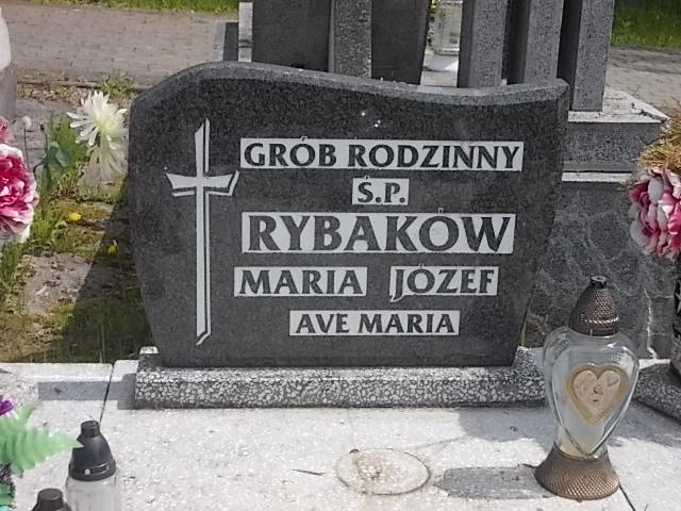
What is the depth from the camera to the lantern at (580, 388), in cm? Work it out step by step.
Opposite edges: (595, 275), (582, 500)
Real span parallel to the image plane ≈ 33.1 cm
Span in the image = √((595 − 582)² + (500 − 275)²) = 225 px
Focal length ≈ 1180 px
Depth = focal length × real span ÷ span in the image = 1180 × 33.1 ÷ 225 = 173.6 cm
